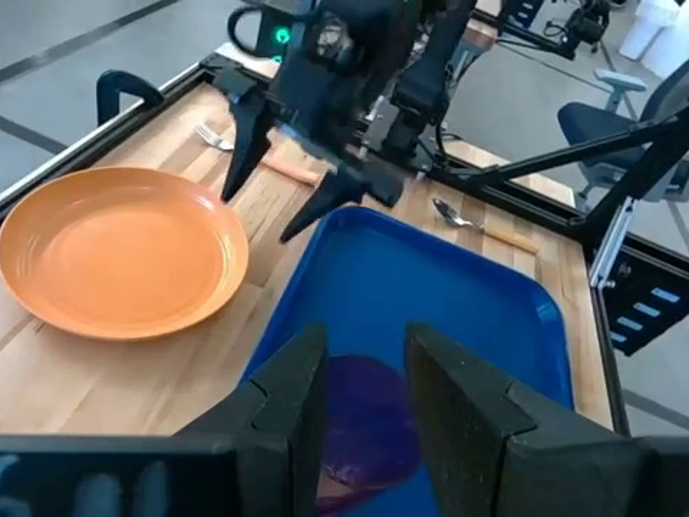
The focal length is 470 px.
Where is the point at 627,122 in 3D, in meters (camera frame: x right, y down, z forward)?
(1.432, -0.686, 2.386)

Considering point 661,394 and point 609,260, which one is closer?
point 609,260

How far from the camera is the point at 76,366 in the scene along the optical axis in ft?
1.369

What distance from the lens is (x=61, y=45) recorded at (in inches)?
95.65

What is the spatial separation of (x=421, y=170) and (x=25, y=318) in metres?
0.615

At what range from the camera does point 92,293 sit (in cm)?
47.3

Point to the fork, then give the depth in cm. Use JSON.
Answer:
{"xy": [211, 137], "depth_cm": 71.9}

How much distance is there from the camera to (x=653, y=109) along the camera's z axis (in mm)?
2174

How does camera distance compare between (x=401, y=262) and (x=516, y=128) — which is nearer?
(x=401, y=262)

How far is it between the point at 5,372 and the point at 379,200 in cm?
36.0

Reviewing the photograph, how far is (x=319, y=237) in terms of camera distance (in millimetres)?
612

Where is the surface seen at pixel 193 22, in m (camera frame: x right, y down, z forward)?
(-1.020, -1.586, 3.081)

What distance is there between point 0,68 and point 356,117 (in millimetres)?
2531

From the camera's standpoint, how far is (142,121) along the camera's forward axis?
0.680m

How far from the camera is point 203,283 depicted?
0.525 metres

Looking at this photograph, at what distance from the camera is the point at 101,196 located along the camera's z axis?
54.9 centimetres

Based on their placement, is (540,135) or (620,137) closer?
(620,137)

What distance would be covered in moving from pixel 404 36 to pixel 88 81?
2.437m
